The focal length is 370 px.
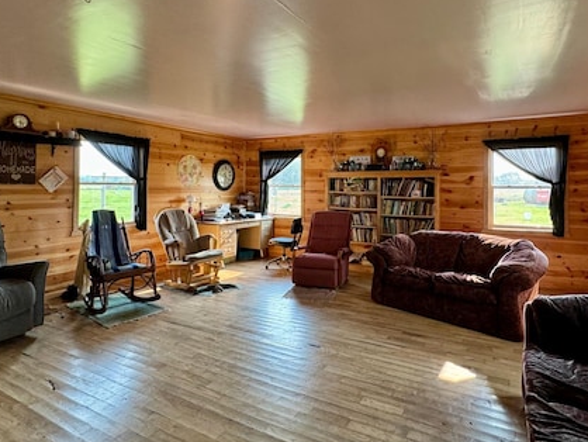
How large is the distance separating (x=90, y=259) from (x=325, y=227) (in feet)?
10.1

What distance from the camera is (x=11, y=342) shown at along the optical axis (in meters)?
3.55

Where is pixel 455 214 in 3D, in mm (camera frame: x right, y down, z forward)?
(2473, -120, 5493)

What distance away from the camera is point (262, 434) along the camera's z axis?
7.35 ft

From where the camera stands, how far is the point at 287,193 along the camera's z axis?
7.26 metres

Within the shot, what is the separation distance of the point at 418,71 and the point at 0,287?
402 centimetres

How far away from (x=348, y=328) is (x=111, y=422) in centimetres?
215

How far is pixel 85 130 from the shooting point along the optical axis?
481cm

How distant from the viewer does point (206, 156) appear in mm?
6668

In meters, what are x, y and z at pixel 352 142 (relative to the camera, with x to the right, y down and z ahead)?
(1.05, -1.40, 6.33)

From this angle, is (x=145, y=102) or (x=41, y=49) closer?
(x=41, y=49)

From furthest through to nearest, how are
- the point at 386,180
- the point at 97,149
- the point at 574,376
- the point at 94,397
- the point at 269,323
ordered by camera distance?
1. the point at 386,180
2. the point at 97,149
3. the point at 269,323
4. the point at 94,397
5. the point at 574,376

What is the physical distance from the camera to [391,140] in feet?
19.6

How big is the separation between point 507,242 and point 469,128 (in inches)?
75.5

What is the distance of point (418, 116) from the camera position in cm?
482

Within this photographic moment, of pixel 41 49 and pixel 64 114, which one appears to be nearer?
pixel 41 49

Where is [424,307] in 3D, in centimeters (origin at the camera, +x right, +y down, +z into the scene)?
(146, 94, 413)

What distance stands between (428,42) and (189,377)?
291 cm

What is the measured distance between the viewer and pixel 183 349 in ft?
11.0

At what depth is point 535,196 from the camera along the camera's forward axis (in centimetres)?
501

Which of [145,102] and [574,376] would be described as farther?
[145,102]

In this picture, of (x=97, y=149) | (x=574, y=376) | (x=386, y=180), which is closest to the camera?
(x=574, y=376)

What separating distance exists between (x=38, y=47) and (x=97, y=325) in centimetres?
263
